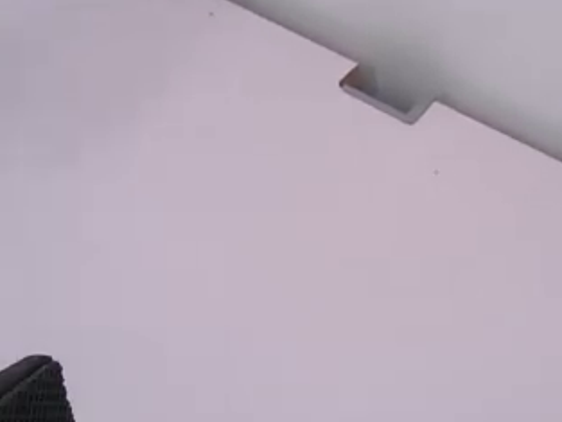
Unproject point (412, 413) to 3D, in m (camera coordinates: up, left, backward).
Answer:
(-0.101, -0.066, -0.357)

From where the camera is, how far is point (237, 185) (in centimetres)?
45.1

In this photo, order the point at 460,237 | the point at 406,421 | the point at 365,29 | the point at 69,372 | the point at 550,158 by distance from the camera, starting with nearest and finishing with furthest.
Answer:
the point at 406,421
the point at 69,372
the point at 460,237
the point at 550,158
the point at 365,29

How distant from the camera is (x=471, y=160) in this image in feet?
1.499

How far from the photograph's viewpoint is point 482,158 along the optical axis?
18.01 inches

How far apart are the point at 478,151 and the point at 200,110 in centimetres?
19.2

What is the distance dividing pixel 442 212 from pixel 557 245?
7.3 centimetres

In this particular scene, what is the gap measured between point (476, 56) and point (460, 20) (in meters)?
0.028

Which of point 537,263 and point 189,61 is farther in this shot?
point 189,61

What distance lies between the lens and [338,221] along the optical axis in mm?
430

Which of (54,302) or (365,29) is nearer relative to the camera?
(54,302)

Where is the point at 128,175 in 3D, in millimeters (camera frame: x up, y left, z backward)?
(23, 93, -460)

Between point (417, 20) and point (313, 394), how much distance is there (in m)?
0.265

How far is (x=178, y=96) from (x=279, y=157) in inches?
3.61

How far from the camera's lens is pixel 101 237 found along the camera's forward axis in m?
0.431

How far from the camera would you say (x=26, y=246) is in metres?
0.430

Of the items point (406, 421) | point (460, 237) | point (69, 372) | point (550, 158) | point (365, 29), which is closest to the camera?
point (406, 421)

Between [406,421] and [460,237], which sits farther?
[460,237]

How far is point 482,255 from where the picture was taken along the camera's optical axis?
41.1 centimetres

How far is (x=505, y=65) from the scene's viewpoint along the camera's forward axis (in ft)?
1.497

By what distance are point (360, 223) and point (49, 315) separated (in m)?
0.176

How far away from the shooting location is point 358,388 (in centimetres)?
36.7

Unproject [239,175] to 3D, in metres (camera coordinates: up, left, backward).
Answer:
(0.023, 0.025, -0.457)
